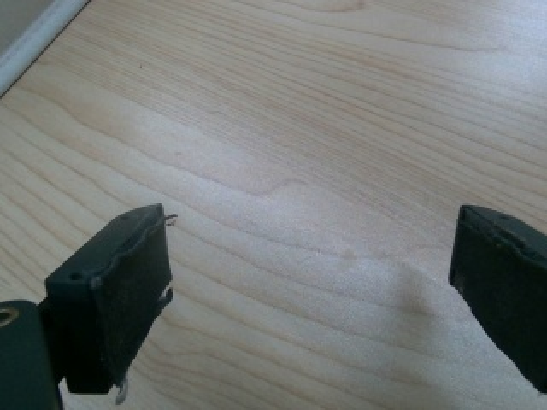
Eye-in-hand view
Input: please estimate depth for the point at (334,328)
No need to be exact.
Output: 12 cm
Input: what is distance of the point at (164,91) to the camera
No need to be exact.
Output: 17 cm
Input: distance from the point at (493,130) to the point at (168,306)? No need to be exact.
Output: 14 cm
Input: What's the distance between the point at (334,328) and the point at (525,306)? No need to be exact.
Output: 7 cm
